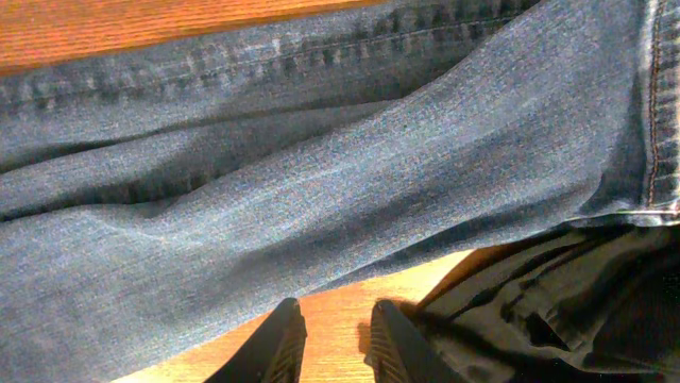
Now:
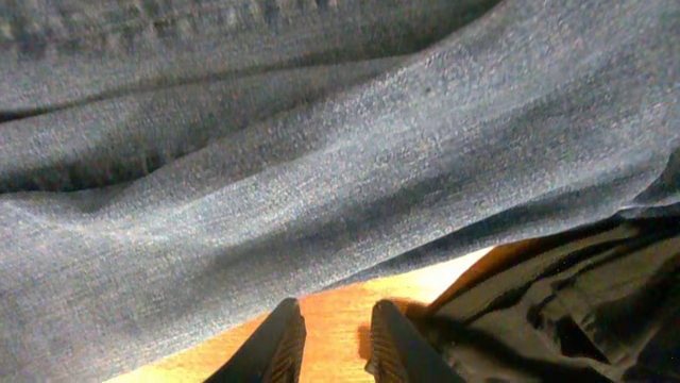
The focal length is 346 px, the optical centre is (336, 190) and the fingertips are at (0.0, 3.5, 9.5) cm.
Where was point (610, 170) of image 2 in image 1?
[556, 187]
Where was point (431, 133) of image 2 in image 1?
[413, 158]
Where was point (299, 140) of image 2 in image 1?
[312, 162]
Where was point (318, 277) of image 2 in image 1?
[325, 273]
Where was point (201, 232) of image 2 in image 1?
[230, 238]
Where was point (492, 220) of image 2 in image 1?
[464, 227]
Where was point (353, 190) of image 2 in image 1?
[352, 204]
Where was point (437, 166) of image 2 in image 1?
[418, 184]
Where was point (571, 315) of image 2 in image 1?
[537, 310]
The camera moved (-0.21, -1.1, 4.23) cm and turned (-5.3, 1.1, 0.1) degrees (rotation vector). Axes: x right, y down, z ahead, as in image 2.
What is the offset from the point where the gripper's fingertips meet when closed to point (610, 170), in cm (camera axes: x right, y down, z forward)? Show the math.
Same point in image 1: (556, 187)
Lens distortion: small
Corrected for the turn = (556, 187) rotated by (5.3, -1.1, -0.1) degrees = (548, 155)
Shift in x = 548 - 610 = -62 px
Pixels from centre = 548 - 336 = 212 px
Depth = (focal length * move right - pixels from centre * move ahead) / shift = (346 * (-0.21) - 212 * 4.23) / (-62) = (-72.66 - 896.76) / (-62) = -969.42 / (-62) = 15.6 cm
Right of the camera = (x - centre x) * depth / focal length = (610 - 336) * 15.6 / 346 = 12.4 cm
Down from the camera = (y - centre y) * depth / focal length = (170 - 190) * 15.6 / 346 = -0.9 cm
Offset = (right, down, depth) - fingertips = (12.4, -0.9, 15.6) - (0.0, 3.5, 9.5) = (12.4, -4.4, 6.1) cm
Between the fingers? no
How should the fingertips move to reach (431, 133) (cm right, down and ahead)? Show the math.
Same point in image 1: (413, 158)
Lens distortion: small
Corrected for the turn = (413, 158) rotated by (5.3, -1.1, -0.1) degrees = (407, 125)
Shift in x = 407 - 431 = -24 px
Pixels from centre = 407 - 336 = 71 px
Depth = (focal length * move right - pixels from centre * move ahead) / shift = (346 * (-0.21) - 71 * 4.23) / (-24) = (-72.66 - 300.33) / (-24) = -372.99 / (-24) = 15.5 cm
Right of the camera = (x - centre x) * depth / focal length = (431 - 336) * 15.5 / 346 = 4.3 cm
Down from the camera = (y - centre y) * depth / focal length = (133 - 190) * 15.5 / 346 = -2.6 cm
Offset = (right, down, depth) - fingertips = (4.3, -2.6, 15.5) - (0.0, 3.5, 9.5) = (4.3, -6.1, 6.0) cm
Between the fingers? no
